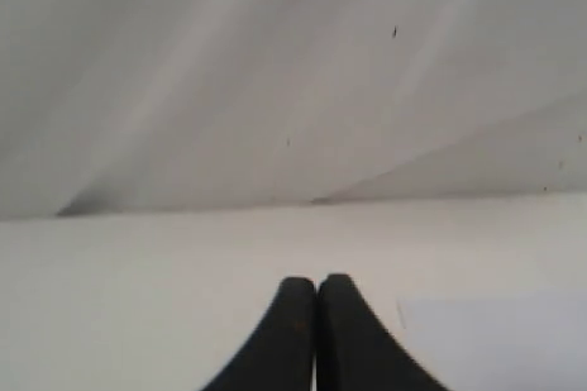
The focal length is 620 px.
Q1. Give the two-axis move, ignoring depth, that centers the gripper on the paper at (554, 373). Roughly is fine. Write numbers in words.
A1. one hundred seventy-six millimetres to the right and two hundred twenty-three millimetres down

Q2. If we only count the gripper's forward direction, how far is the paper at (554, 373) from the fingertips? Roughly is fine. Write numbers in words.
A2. two hundred eighty millimetres

